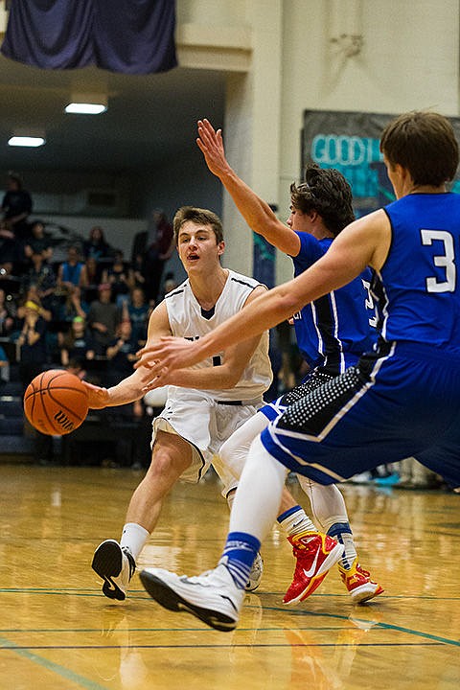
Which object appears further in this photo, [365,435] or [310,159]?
[310,159]

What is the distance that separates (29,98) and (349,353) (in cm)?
1448

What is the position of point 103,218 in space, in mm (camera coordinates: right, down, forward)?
(-2782, -2782, 24250)

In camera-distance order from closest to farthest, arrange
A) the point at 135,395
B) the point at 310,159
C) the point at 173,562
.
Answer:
the point at 135,395, the point at 173,562, the point at 310,159

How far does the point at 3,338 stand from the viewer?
16469mm

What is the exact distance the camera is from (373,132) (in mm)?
15102

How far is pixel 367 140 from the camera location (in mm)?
15062

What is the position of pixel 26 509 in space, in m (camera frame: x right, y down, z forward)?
(-1.53, 1.24, 8.27)

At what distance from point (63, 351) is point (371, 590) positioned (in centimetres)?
1151

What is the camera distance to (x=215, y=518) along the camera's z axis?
816 centimetres

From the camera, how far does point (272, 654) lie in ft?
11.3

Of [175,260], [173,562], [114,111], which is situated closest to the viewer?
[173,562]

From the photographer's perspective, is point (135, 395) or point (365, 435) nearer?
point (365, 435)

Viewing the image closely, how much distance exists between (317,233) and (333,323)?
40cm

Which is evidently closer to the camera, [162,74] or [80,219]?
[162,74]

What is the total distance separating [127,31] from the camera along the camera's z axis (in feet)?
46.9

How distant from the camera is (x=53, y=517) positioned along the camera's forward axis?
7719mm

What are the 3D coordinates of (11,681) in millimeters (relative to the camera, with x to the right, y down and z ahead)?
(-582, 896, 2922)

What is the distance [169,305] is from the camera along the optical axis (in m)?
4.97

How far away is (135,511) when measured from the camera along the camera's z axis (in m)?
4.45

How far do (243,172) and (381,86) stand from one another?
2.38m

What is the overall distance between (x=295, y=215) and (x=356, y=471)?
63.3 inches

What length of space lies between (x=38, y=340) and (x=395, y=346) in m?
12.7
